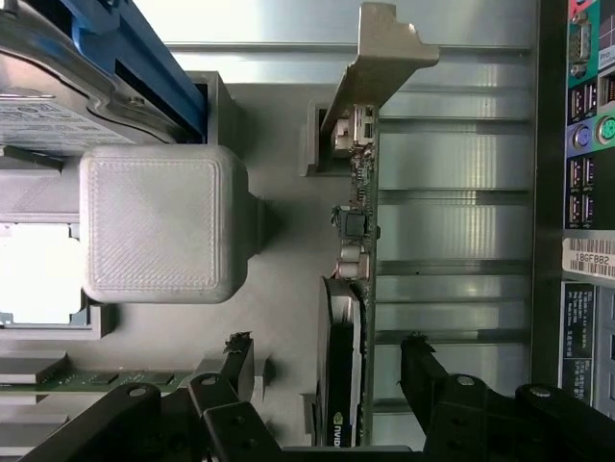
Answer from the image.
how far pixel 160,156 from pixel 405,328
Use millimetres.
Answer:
180
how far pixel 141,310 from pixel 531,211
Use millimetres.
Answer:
217
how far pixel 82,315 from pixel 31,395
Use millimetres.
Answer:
41
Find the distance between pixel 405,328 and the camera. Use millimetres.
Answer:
212
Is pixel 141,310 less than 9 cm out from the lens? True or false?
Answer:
false
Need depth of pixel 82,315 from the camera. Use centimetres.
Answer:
19.1
